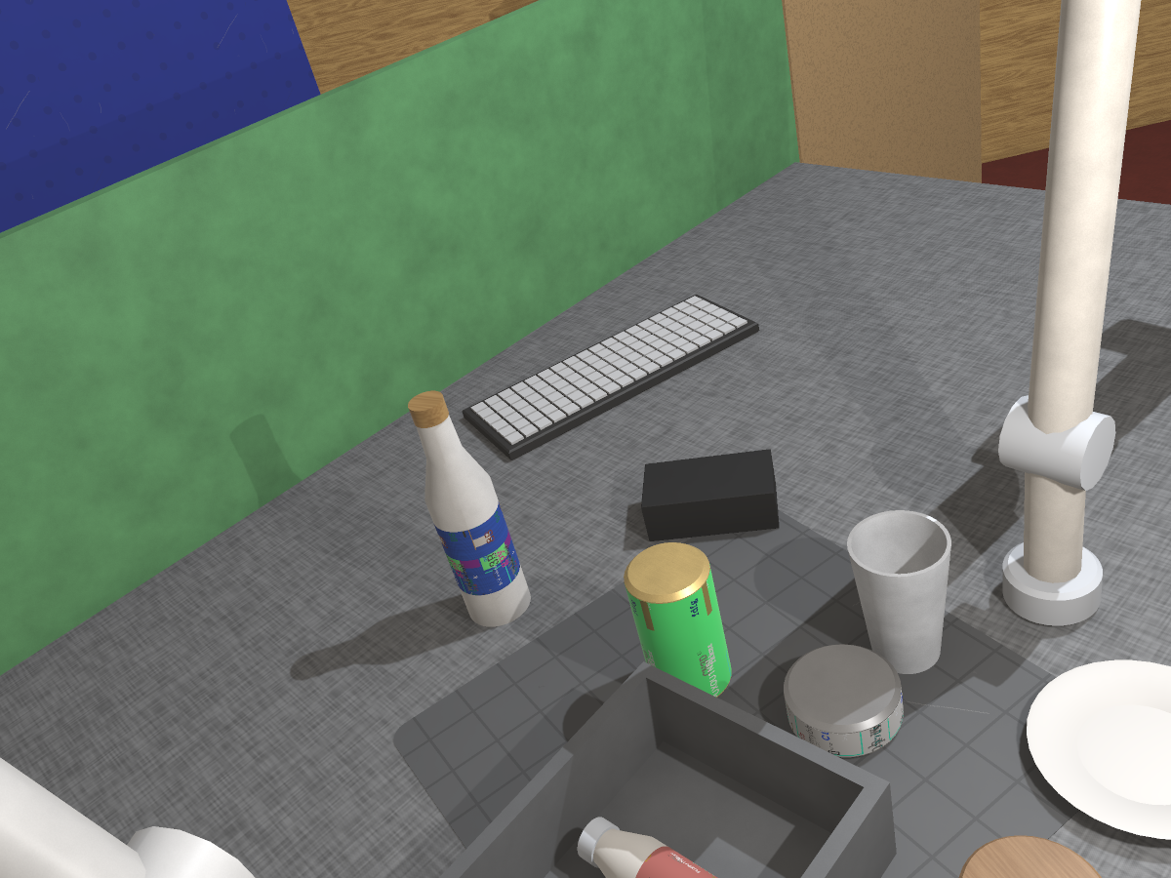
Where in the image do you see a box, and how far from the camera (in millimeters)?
(709, 496), 963 millimeters

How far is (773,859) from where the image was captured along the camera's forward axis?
69.4 cm

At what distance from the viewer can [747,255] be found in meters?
1.464

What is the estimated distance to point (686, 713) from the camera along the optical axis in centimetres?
74.4

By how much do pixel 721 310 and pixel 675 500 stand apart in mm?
418

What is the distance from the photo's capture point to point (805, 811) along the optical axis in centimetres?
70.7

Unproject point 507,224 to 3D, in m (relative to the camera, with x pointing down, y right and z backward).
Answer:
(-0.278, -0.101, -1.338)

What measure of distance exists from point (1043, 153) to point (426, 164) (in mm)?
2679

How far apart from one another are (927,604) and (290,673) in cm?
57.1

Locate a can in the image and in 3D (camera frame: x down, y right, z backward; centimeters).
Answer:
(844,699), at (18.9, 18.8, -74.9)

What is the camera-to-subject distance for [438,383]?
1333mm

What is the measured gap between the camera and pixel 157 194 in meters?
1.028

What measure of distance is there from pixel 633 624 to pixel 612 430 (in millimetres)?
315

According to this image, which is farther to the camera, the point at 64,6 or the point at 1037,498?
the point at 64,6

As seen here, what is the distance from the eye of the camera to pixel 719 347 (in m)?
1.257

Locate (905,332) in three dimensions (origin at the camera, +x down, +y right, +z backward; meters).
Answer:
(-0.125, 0.373, -1.205)

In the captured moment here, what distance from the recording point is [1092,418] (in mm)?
718

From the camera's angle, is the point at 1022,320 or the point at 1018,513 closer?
the point at 1018,513

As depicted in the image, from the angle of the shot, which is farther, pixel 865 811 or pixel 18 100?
pixel 18 100
